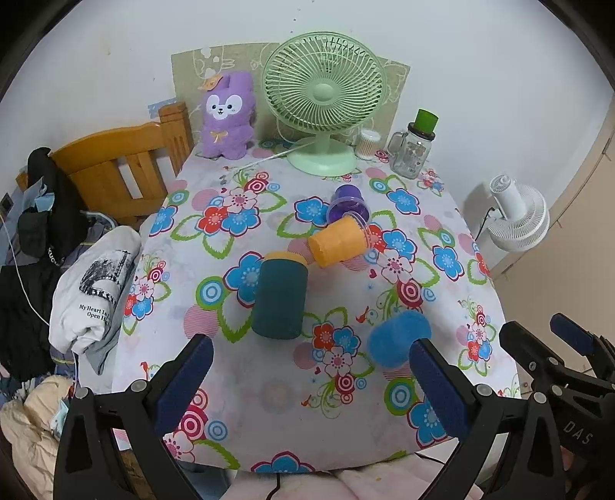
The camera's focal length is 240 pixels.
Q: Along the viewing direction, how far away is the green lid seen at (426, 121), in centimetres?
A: 43.3cm
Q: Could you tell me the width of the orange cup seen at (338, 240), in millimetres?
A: 62mm
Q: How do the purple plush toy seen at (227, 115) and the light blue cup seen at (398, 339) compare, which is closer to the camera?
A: The light blue cup
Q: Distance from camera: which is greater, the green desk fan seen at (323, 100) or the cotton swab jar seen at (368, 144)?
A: The cotton swab jar
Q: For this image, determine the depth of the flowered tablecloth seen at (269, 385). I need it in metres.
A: 0.283m
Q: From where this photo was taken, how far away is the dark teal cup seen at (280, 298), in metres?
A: 0.295m
